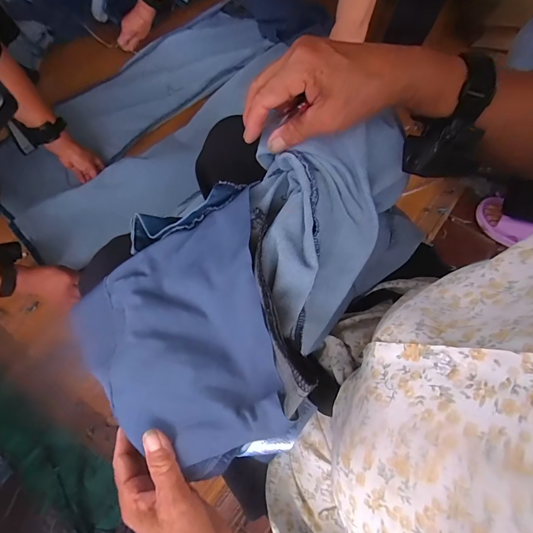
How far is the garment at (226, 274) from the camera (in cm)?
29.6
